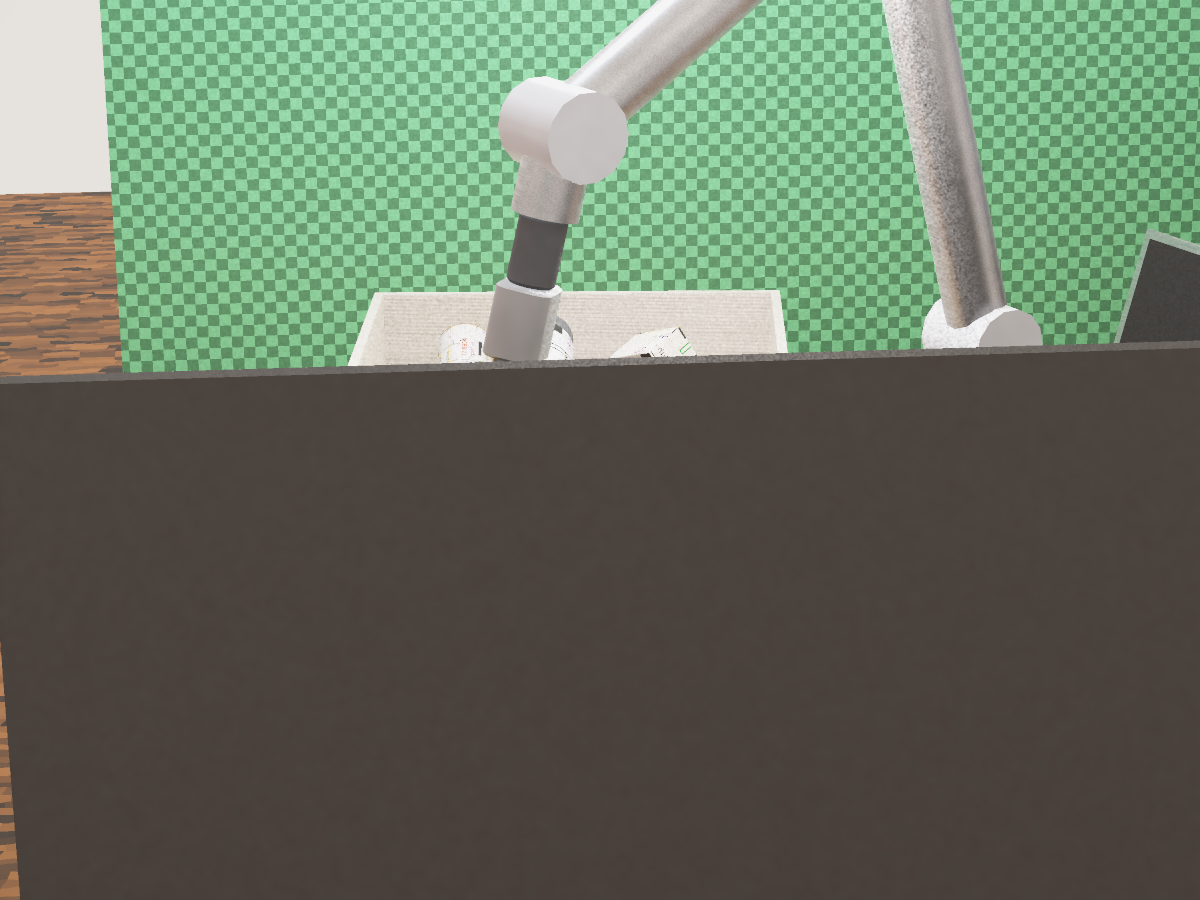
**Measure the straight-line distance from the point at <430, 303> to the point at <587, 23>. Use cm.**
41 centimeters

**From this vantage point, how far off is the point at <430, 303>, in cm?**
298 centimeters

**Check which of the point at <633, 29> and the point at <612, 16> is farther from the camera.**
The point at <612, 16>

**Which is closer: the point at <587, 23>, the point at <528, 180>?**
The point at <528, 180>

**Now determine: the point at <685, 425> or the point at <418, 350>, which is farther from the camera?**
The point at <418, 350>

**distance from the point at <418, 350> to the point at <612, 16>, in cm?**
46 centimeters

